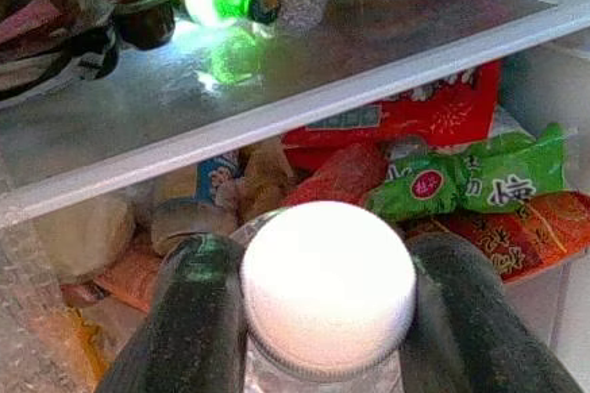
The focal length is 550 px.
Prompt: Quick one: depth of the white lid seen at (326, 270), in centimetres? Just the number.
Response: 8.3

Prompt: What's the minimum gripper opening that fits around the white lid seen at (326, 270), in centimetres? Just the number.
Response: 2.6

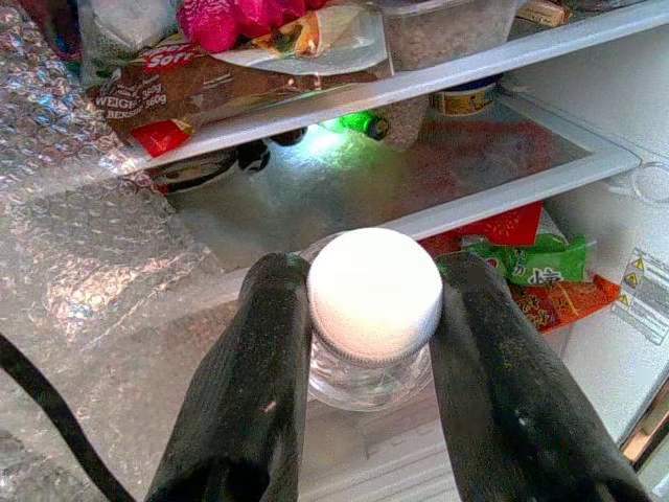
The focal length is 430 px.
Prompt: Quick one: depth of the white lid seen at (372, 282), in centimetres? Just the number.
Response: 8.2

